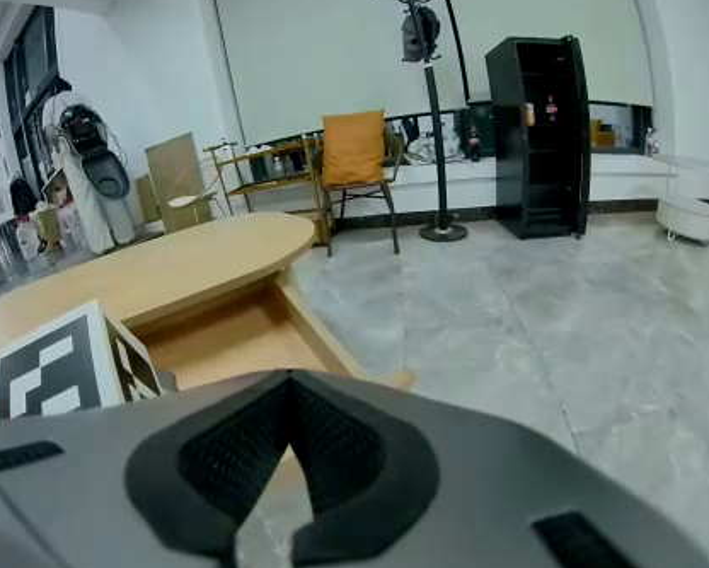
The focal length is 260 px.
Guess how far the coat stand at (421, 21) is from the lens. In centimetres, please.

~100.1 cm

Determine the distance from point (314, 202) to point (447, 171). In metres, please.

~0.953 m

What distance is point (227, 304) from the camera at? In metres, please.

~0.424 m

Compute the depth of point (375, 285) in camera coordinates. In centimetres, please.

~116.2 cm

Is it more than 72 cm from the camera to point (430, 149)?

Yes

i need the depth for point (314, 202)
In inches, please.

~72.1 in

